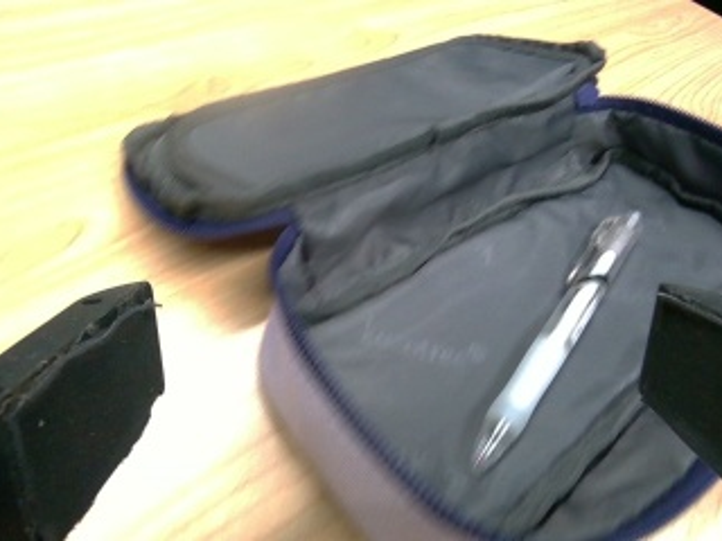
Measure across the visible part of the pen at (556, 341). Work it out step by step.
Actual size ≈ 1.2 cm
Edges: (539, 331), (570, 349)
Size in the image = √((570 − 539)² + (349 − 331)²) = 36 px
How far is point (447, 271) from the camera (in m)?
0.19
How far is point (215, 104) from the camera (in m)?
0.23
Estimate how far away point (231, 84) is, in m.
0.26
